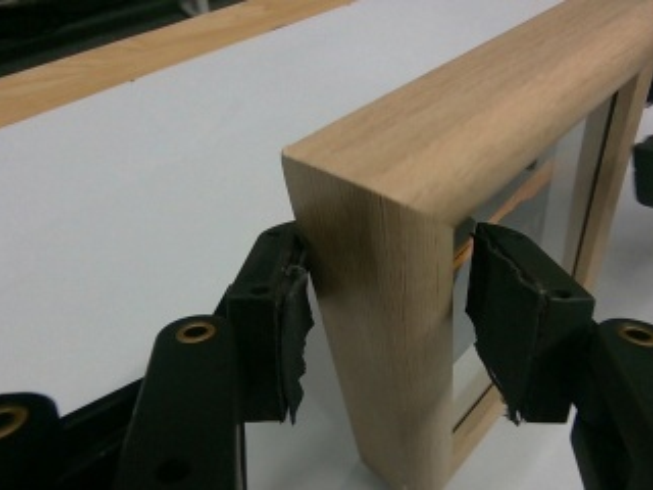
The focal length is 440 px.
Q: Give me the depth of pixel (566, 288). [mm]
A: 68 mm from the camera.
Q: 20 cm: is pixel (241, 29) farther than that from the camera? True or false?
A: True
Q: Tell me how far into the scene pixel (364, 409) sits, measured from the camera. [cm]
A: 11.8 cm or so.
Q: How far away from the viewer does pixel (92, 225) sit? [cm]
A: Looks like 21.9 cm.
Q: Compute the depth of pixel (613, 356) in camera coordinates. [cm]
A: Roughly 5.9 cm from the viewpoint.
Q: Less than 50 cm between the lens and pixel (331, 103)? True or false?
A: True
